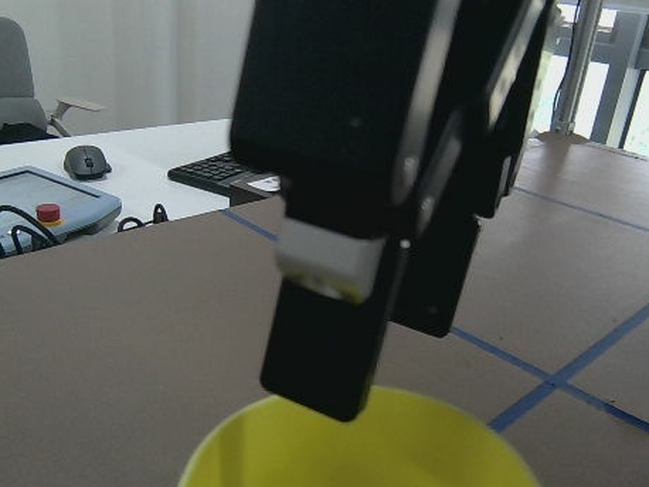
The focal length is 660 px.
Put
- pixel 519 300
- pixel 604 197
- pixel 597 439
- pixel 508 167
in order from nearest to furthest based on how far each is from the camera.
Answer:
pixel 508 167
pixel 597 439
pixel 519 300
pixel 604 197

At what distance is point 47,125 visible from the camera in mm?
2175

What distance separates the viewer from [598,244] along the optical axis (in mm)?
742

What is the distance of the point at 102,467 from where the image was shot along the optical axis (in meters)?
0.35

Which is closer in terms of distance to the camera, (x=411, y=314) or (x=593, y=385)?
(x=411, y=314)

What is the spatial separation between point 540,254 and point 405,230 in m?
0.61

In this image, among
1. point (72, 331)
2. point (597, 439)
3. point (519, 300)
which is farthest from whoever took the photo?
point (519, 300)

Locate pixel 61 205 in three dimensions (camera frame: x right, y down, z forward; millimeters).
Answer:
(-353, -50, 877)

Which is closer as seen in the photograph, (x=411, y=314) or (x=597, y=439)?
(x=411, y=314)

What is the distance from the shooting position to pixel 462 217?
0.20m

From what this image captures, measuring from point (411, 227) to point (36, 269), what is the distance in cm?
50.8

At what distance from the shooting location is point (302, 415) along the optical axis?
0.15 m

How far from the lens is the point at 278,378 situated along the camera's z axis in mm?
141

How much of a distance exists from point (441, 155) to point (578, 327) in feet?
1.58

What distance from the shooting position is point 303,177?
10.9 cm

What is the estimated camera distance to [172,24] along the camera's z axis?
96.15 inches

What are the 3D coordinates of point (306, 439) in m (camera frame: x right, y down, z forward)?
(-0.004, 0.045, 0.150)

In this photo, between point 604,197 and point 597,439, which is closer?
point 597,439

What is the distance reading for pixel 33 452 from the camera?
356 millimetres

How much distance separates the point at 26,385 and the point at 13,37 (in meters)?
1.97

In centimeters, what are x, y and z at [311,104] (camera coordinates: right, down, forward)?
(-0.2, -2.2, 10.4)

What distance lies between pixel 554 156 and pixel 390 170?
105.7cm
